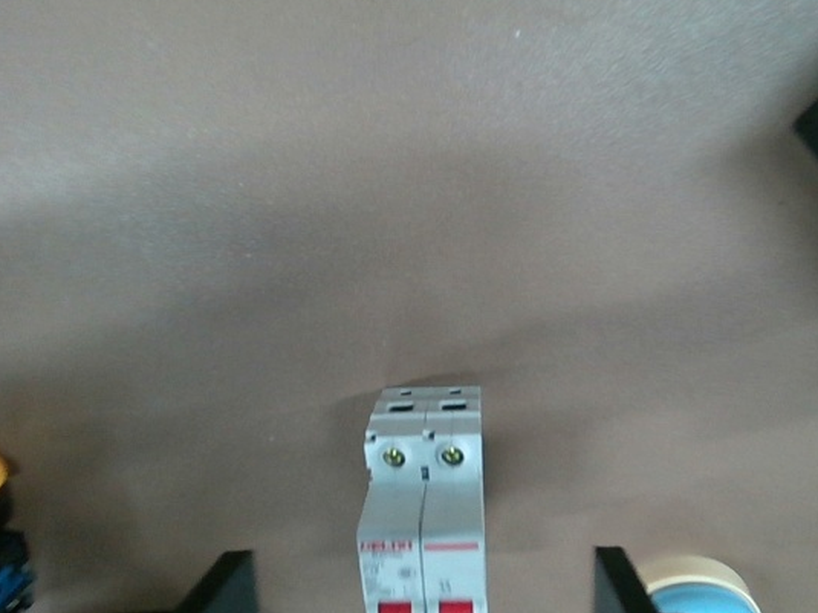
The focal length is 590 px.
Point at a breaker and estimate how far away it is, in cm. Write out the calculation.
Location: (427, 528)
Edges: (357, 530), (483, 526)
Size in the image = √((483 - 357)² + (530 - 526)²) = 126 px
Real size ≈ 3.7 cm
Depth = focal length × real size / size in the image = 590 × 3.7 / 126 = 17.3 cm
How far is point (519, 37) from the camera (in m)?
0.181
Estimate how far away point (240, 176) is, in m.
0.199
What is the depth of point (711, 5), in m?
0.175
